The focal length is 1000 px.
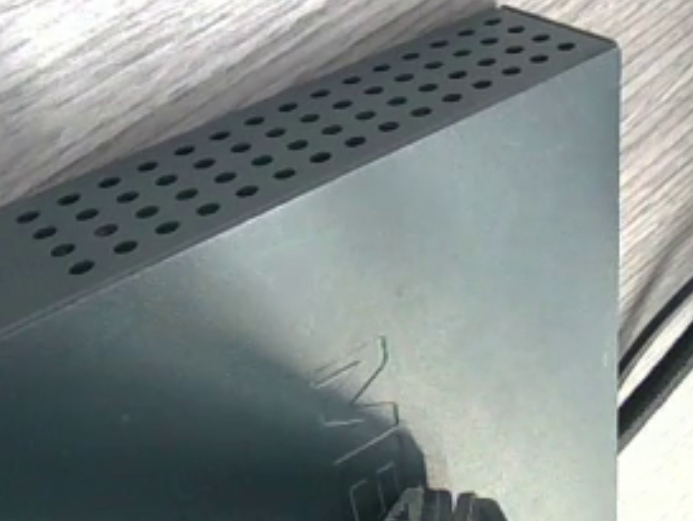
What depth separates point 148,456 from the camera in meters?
0.11

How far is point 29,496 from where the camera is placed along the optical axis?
102 mm

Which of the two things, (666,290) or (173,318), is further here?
(666,290)

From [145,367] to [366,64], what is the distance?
0.05 meters

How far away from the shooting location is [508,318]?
0.455 ft

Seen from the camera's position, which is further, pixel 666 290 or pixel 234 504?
pixel 666 290

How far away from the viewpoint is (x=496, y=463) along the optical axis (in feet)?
0.50

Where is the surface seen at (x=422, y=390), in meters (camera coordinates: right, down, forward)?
(0.010, 0.018, 0.133)

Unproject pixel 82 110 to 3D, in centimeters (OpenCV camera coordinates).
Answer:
(-3.0, -1.7, 12.1)

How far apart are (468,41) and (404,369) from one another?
0.04 metres

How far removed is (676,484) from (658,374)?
6.4cm

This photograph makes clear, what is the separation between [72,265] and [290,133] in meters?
0.03

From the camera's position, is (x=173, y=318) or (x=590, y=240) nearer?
(x=173, y=318)

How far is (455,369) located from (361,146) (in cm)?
3.6

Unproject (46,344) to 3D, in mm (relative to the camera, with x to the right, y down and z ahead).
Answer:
(-28, 8, 99)

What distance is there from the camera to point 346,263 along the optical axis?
0.12 m

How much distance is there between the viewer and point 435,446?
0.14 metres

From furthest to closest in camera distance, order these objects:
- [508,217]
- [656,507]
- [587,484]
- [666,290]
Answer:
1. [656,507]
2. [666,290]
3. [587,484]
4. [508,217]

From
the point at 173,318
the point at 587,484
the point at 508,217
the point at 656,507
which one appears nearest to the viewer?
the point at 173,318

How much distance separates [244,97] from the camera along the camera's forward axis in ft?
0.44

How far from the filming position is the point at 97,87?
0.12 metres

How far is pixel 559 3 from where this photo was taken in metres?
0.16
